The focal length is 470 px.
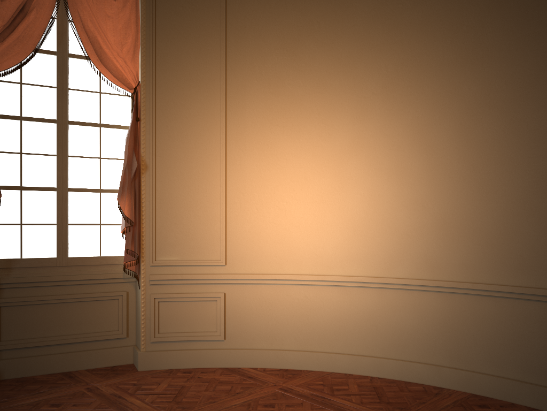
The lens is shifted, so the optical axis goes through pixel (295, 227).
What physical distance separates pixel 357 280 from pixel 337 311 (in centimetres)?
35

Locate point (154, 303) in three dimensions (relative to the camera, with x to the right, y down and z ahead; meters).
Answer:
(-1.32, 0.71, 4.43)

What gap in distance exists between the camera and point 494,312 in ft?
12.2

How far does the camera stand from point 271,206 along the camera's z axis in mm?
4502

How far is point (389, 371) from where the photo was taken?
4.17 metres

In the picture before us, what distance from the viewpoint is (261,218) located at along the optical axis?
4.51m

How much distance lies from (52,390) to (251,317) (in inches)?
69.4

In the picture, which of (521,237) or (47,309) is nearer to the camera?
(521,237)

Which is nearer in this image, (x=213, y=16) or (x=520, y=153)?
(x=520, y=153)

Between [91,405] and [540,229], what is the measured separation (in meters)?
3.58

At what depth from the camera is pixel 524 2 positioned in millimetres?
3575

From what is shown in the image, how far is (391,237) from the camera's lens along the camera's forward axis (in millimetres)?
4190

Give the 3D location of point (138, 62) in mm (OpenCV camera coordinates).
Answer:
(-1471, -1536, 4430)

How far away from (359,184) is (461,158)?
35.4 inches

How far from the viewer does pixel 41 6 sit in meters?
4.09

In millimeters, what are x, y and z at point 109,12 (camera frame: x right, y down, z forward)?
(-1708, -1974, 4360)

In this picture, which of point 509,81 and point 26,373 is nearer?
point 509,81

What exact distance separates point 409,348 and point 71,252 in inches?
126

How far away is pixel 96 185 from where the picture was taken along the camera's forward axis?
450 cm

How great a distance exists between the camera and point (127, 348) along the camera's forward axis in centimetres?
460

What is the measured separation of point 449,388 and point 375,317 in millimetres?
830
